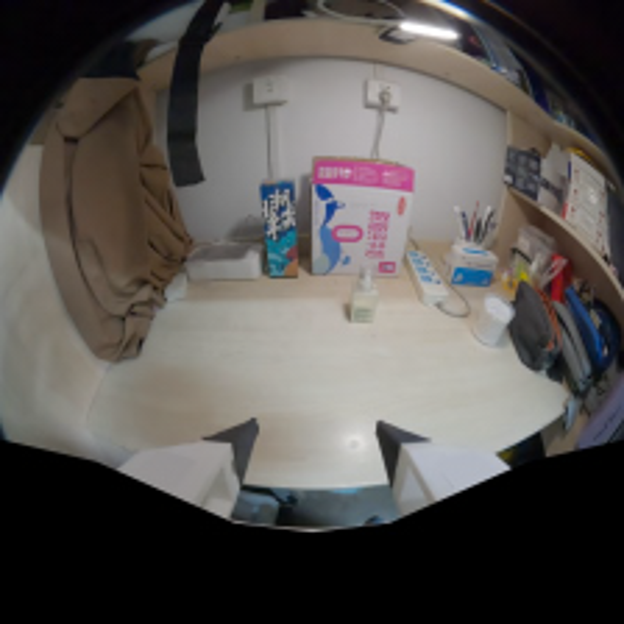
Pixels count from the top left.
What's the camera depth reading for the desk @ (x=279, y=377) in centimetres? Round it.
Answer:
Depth: 38 cm.
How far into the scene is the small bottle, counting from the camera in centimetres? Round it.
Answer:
Depth: 43 cm.
